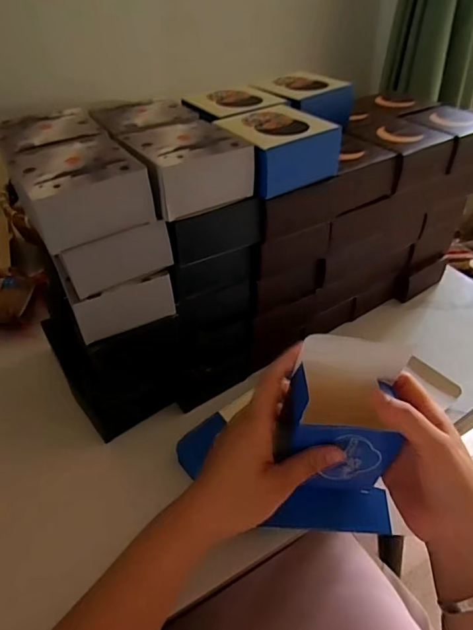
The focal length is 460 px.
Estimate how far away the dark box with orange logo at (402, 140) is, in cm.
52.6
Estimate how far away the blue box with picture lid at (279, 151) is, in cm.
42.3
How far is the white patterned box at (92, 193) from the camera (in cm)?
35.4
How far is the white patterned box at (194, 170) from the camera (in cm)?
39.3
